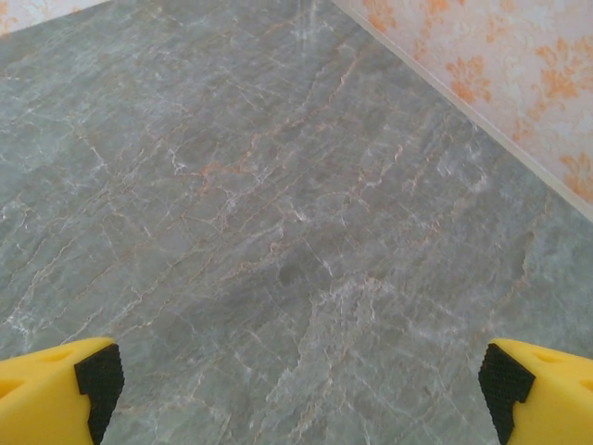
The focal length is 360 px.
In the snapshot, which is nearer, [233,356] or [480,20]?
[233,356]

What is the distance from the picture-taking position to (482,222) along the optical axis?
0.25m

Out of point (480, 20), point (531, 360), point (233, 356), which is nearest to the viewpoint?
point (531, 360)

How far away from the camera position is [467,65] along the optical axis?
13.71 inches

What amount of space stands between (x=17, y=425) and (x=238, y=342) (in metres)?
0.16

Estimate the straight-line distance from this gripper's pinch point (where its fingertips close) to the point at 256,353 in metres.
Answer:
0.13

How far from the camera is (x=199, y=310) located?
223 millimetres

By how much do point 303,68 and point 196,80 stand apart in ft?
0.32

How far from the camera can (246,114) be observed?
0.30 metres

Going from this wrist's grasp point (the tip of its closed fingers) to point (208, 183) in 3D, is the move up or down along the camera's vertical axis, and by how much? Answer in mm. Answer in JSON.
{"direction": "up", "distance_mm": 62}

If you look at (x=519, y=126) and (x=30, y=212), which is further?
(x=519, y=126)

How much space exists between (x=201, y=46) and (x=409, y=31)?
8.70 inches

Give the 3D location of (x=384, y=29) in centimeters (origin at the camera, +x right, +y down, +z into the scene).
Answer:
(9.9, -22.2, 42.0)

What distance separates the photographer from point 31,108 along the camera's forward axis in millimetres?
306

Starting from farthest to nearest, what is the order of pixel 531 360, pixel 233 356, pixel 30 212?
pixel 30 212 → pixel 233 356 → pixel 531 360

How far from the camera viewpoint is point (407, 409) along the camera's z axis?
7.71 inches

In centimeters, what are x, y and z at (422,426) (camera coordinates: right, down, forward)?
(6.6, 11.1, 19.2)

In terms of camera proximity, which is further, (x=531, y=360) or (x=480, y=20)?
(x=480, y=20)

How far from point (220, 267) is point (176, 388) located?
0.07 meters

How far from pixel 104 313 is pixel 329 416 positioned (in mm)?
148

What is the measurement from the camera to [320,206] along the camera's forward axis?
0.26 metres

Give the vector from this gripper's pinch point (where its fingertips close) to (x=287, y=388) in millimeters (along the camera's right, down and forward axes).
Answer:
(-7, 59, 108)

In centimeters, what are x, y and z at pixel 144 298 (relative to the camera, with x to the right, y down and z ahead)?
(-9.8, 5.0, 22.6)

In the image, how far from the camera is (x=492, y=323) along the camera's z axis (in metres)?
0.22

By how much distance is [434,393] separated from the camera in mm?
199

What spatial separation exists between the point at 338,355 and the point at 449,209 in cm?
12.8

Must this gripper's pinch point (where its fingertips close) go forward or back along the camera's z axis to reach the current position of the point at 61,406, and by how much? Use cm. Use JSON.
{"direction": "back", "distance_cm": 2.1}
